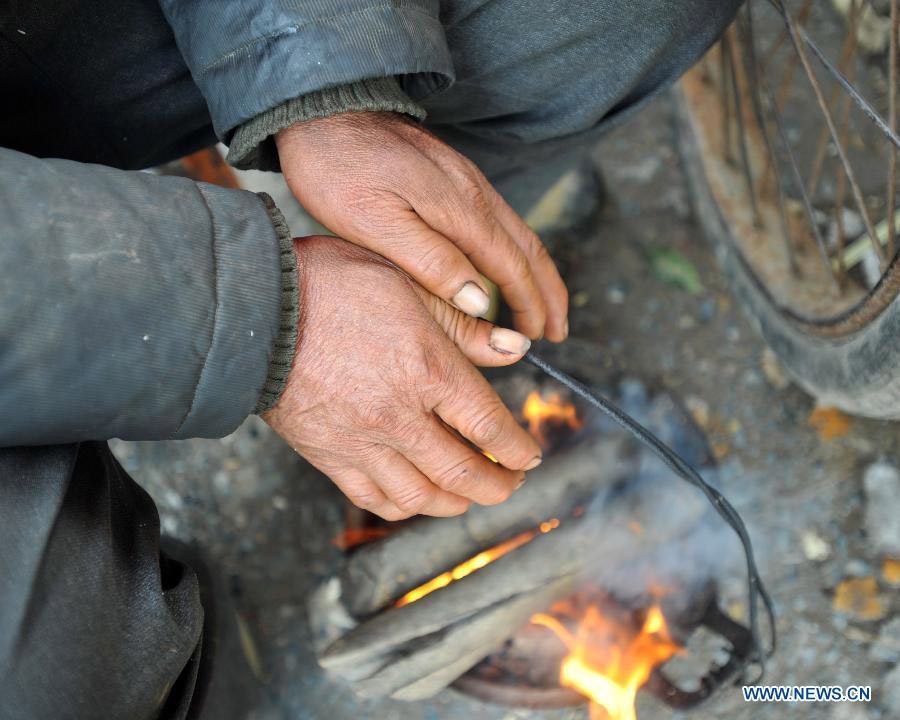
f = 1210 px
Estimate the distance between the camera and the burning firewood at pixel x=506, y=581. (Unit: centimeters)
Answer:
around 69.8 centimetres
Range to the knit cuff at pixel x=287, y=313? (Unit: centimeters)
Answer:
around 58.4 centimetres
Are the camera and the bent black wire more than 30 centimetres apart?
Answer:
yep
Range to the spot at pixel x=717, y=167? (Unit: centimeters)
Answer:
around 89.1 centimetres
How far does the camera sit from the spot at pixel x=75, y=502? (Unit: centimeters)
Answer:
around 56.7 centimetres
